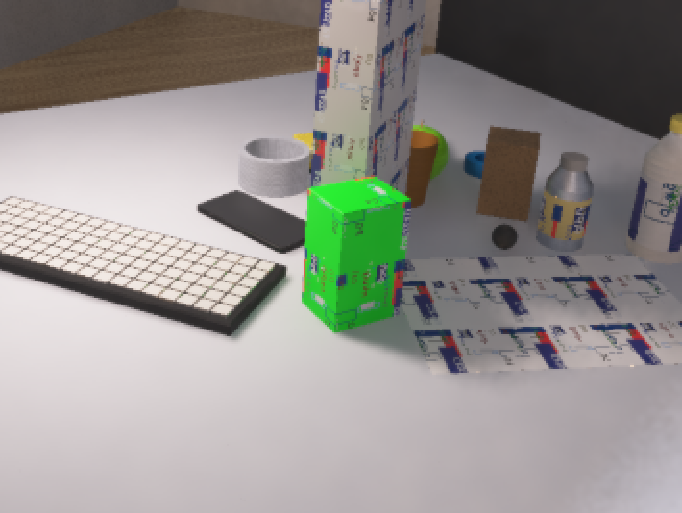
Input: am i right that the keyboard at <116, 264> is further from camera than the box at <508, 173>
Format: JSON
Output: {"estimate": false}
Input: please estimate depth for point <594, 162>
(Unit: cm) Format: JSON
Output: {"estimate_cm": 130.8}
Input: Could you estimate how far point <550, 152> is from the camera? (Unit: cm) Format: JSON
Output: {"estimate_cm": 133.0}
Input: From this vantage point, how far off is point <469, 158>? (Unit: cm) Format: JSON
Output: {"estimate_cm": 123.7}
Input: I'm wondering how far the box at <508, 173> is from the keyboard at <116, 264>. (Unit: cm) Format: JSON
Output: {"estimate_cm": 47.7}
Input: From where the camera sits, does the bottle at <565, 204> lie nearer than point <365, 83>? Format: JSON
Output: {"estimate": false}
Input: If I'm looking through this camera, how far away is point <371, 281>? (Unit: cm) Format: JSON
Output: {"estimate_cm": 86.3}
